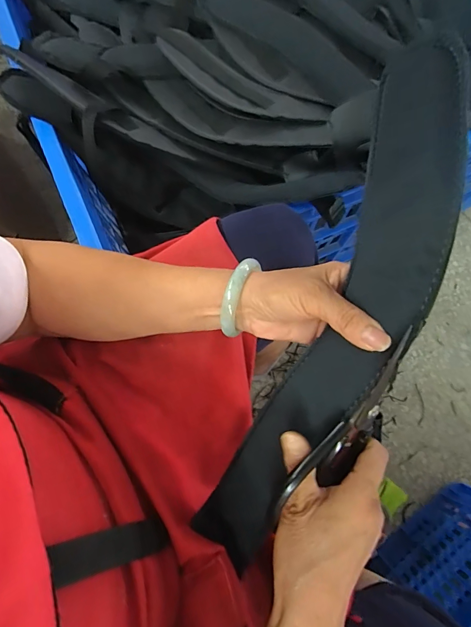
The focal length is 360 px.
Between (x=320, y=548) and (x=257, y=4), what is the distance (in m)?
0.694

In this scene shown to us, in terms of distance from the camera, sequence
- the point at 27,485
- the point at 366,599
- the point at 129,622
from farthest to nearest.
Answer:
the point at 366,599
the point at 129,622
the point at 27,485

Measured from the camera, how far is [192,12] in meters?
0.554

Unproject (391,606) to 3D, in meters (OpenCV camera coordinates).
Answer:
(0.151, 0.284, 0.353)

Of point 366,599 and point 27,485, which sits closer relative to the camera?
point 27,485

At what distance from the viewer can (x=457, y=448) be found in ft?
2.505

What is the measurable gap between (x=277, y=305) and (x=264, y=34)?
49.7 cm

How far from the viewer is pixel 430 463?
75.5cm

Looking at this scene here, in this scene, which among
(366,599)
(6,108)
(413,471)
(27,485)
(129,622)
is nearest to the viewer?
(27,485)

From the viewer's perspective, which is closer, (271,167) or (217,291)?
(217,291)

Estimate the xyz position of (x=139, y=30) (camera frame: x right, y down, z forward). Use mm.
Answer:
(-147, -438, 552)

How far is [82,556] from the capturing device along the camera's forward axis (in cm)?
23.7

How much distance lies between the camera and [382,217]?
253 mm

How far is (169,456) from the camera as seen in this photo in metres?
0.360

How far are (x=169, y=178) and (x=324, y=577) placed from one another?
1.702 ft

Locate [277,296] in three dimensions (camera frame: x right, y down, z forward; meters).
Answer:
(0.032, -0.013, 0.271)

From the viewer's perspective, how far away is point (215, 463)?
377 millimetres

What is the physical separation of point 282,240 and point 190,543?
28.2cm

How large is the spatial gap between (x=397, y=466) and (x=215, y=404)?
1.873ft

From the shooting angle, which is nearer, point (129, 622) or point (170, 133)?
point (129, 622)

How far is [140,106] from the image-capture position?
53.2 cm

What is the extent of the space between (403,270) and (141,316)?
20.8 centimetres

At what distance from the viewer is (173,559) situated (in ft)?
1.005
